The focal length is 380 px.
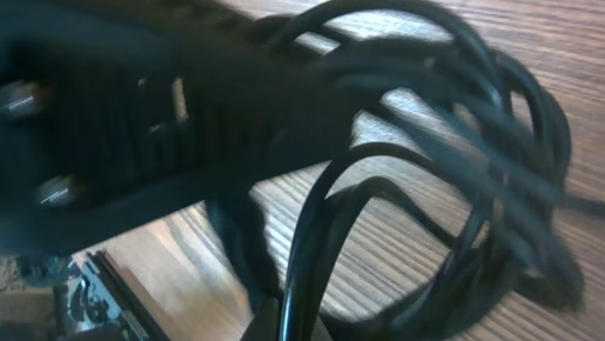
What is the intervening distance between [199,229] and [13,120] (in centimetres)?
30.3

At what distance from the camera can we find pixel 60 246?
0.268 ft

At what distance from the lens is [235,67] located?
0.07m

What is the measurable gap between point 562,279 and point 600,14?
125 millimetres

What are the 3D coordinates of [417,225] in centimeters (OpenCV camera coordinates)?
(6.9, 3.3, 23.0)

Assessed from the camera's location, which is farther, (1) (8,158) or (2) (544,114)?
(2) (544,114)

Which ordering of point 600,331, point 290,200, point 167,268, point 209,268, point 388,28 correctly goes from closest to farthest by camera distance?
point 600,331 < point 388,28 < point 290,200 < point 209,268 < point 167,268

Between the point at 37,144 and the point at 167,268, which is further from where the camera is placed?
the point at 167,268

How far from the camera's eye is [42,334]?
13.29 inches

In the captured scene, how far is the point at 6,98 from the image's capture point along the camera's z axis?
6.3 cm

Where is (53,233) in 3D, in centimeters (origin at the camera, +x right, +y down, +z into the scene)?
(-5.4, 1.4, 7.9)

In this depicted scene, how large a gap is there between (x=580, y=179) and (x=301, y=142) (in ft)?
0.55

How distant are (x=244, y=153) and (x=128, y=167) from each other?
0.02m

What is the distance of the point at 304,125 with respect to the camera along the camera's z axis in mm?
77

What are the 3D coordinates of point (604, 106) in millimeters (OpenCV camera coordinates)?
(138, -29, 179)

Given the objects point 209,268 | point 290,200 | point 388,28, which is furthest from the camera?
point 209,268

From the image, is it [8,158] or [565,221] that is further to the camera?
[565,221]

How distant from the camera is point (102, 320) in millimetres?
405

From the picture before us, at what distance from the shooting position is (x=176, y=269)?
380 millimetres

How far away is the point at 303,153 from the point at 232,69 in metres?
0.02

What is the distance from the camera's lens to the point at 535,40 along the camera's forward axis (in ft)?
0.64

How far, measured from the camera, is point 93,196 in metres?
0.08
